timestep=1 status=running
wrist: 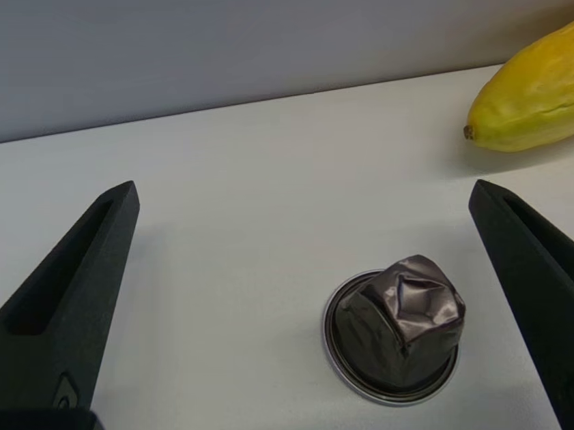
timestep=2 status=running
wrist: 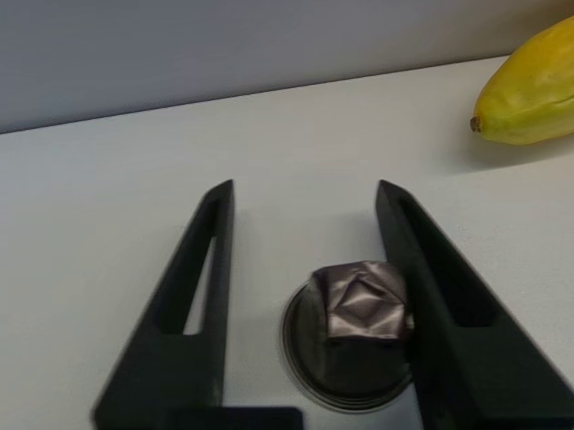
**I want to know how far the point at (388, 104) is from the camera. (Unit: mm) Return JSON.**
{"estimate_mm": 172}

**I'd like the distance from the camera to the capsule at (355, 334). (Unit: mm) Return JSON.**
{"estimate_mm": 84}

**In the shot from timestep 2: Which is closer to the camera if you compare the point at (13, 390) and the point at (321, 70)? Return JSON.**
{"estimate": "point at (13, 390)"}

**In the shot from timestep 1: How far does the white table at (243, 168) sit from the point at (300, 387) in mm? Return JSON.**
{"estimate_mm": 79}

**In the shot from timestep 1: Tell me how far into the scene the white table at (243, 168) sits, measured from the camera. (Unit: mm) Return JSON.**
{"estimate_mm": 162}

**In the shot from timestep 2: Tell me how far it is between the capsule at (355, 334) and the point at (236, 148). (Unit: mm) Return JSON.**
{"estimate_mm": 95}

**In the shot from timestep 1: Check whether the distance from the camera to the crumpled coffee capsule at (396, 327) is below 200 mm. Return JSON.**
{"estimate": true}

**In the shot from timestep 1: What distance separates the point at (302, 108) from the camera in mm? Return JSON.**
{"estimate_mm": 179}

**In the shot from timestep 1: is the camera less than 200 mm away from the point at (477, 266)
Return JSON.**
{"estimate": true}

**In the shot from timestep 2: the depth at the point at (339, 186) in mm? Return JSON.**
{"estimate_mm": 150}

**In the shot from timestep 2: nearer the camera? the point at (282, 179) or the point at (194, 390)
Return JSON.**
{"estimate": "point at (194, 390)"}

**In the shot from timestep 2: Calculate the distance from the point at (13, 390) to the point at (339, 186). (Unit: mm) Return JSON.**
{"estimate_mm": 113}

